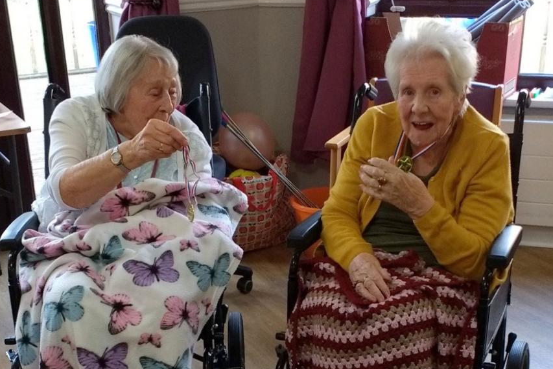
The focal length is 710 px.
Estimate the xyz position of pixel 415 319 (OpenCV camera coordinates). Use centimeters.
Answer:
(32, 31, 164)

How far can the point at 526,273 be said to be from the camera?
3.00 m

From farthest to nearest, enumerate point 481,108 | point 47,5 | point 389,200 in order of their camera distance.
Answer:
point 47,5 → point 481,108 → point 389,200

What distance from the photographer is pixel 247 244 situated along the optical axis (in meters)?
3.18

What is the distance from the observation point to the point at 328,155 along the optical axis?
10.8 ft

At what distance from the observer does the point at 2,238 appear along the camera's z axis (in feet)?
5.76

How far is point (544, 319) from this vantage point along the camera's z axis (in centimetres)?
265

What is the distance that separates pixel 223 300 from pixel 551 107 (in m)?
1.67

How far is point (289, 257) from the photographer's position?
127 inches

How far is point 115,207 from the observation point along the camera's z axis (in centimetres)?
177

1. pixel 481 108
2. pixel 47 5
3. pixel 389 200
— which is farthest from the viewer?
pixel 47 5

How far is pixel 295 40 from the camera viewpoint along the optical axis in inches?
132

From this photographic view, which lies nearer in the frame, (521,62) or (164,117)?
(164,117)

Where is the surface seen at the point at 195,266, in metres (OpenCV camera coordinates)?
(-0.20, 0.20, 1.72)

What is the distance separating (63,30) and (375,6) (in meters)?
1.50

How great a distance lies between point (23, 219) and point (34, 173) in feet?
6.10

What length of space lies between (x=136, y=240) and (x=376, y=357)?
0.65 metres

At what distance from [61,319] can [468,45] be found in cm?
120

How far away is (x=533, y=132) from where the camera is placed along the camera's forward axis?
10.2 ft

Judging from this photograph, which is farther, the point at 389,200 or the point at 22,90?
the point at 22,90

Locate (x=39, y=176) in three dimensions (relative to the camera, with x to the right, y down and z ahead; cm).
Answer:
(-122, -4, 363)

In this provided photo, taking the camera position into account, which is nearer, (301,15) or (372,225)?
(372,225)

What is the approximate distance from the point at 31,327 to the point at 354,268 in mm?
795
